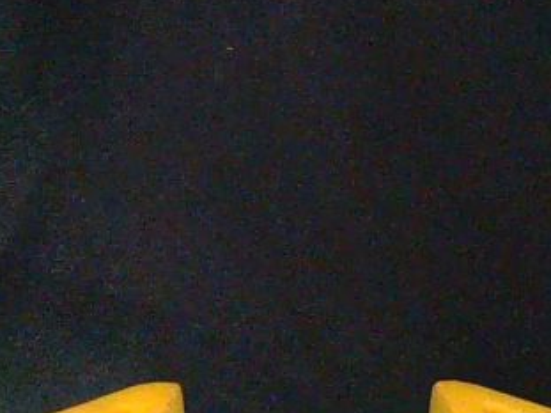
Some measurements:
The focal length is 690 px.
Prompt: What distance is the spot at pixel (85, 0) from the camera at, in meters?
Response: 0.133 m

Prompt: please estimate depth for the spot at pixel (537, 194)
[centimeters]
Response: 11.1 cm

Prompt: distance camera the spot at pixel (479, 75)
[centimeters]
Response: 11.1 cm

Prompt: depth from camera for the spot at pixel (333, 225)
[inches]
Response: 4.9 in

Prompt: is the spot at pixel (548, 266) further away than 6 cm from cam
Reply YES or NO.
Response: YES

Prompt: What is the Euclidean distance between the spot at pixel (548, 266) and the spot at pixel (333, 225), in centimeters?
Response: 3.7 cm

